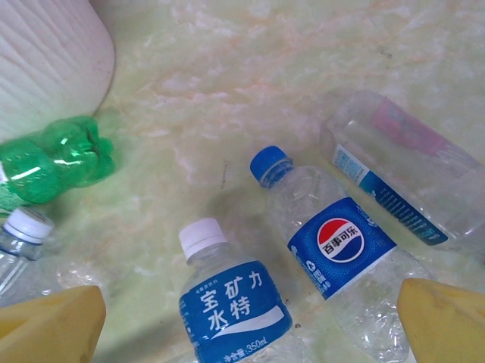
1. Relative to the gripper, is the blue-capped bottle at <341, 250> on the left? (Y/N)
N
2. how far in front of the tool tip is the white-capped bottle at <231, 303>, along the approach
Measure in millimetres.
Estimated 53 millimetres.
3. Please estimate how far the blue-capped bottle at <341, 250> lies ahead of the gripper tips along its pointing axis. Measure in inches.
Around 2.7 inches to go.
